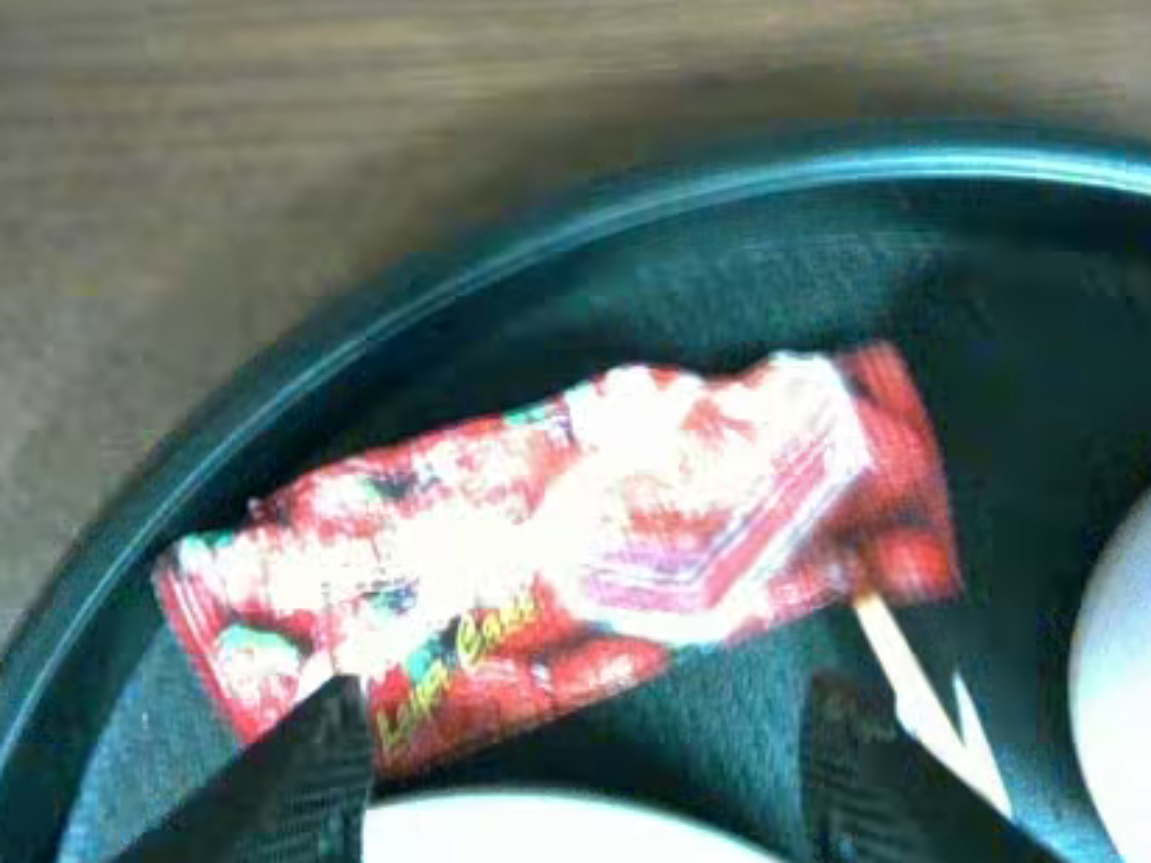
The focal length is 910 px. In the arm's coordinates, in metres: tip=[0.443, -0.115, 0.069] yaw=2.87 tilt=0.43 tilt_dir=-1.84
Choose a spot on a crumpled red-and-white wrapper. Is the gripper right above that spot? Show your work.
Crumpled red-and-white wrapper: at (568, 557)
Spot straight below the gripper: (587, 587)
Gap right in the image: about -0.003 m
Gap up in the image: about 0.006 m
Image right, in the arm's axes = (cos(yaw), sin(yaw)) = (cos(2.87), sin(2.87)) = (-0.963, 0.268)
Image up, in the arm's axes = (-sin(yaw), cos(yaw)) = (-0.268, -0.963)
Move = gap right * image right + gap up * image up = -0.003 * (-0.963, 0.268) + 0.006 * (-0.268, -0.963) = (0.001, -0.007) m
Goal = tip + move = (0.443, -0.115) + (0.001, -0.007) = (0.444, -0.122) m
Length of the move = sqrt(0.001^2 + (-0.007)^2) = 0.007 m
Lined up (within 0.02 m)? 0.007 < 0.02, so yes
